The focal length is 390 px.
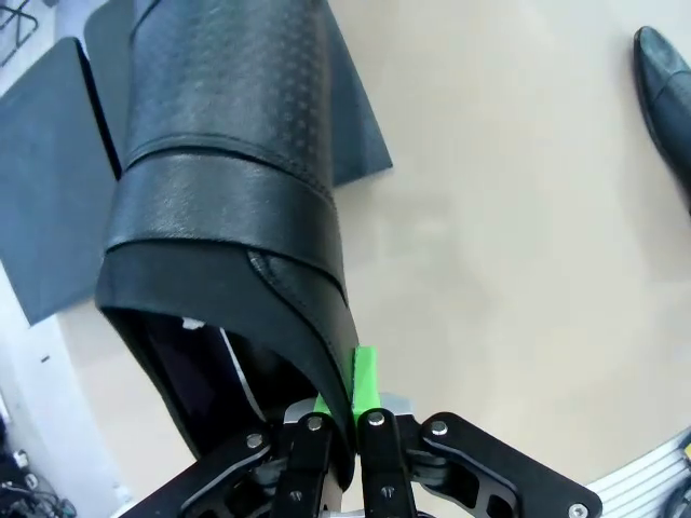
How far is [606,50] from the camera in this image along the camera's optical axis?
12.18 inches

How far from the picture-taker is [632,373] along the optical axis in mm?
324

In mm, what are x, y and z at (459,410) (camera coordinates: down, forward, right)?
(140, 350, 108)

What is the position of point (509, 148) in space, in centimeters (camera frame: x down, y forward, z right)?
(-10.9, 33.2, 15.0)

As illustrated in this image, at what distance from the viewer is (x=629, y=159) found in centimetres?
31.4

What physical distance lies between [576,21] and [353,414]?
0.443m

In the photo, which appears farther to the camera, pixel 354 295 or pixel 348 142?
pixel 354 295

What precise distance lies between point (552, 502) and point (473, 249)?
29.2cm

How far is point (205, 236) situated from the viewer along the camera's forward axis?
83 millimetres

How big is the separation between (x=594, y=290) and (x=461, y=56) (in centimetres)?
26.1

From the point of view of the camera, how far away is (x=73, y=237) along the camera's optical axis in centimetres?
31.5

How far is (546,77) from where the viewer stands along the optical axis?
32.2 centimetres

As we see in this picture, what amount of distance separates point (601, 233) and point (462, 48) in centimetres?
22.6

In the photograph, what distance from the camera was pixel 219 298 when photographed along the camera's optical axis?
0.082 meters

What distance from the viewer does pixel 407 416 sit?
10.8cm

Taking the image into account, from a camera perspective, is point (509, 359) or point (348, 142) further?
point (509, 359)
